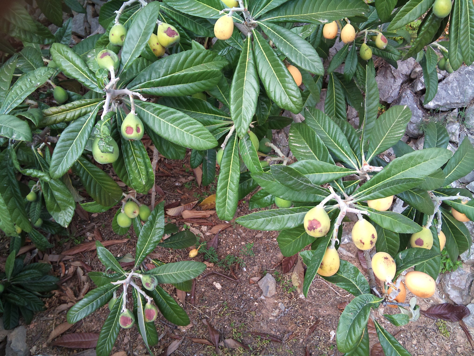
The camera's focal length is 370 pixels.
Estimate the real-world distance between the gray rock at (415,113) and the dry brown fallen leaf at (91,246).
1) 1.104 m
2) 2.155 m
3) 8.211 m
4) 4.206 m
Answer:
1) 1.104 m
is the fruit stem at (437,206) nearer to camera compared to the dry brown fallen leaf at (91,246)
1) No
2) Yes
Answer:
2) Yes
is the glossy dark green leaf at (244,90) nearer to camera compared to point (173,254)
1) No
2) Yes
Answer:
2) Yes
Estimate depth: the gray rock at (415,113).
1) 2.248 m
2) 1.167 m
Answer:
2) 1.167 m
